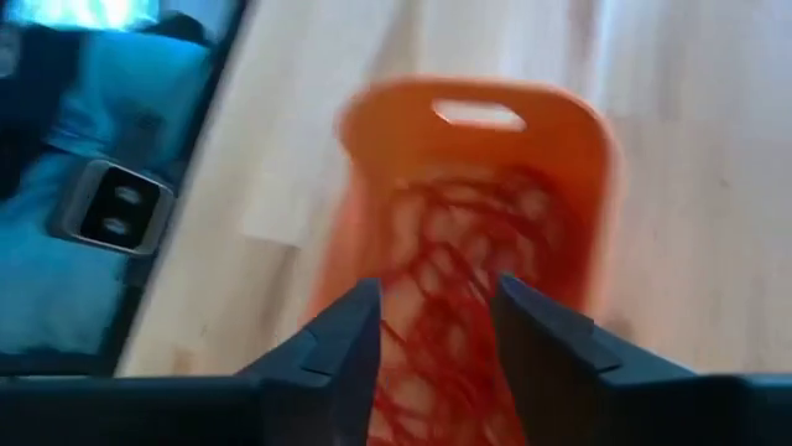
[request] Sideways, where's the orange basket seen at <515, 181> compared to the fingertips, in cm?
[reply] About 4.1 cm to the right.
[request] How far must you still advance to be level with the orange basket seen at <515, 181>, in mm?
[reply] Approximately 85 mm.
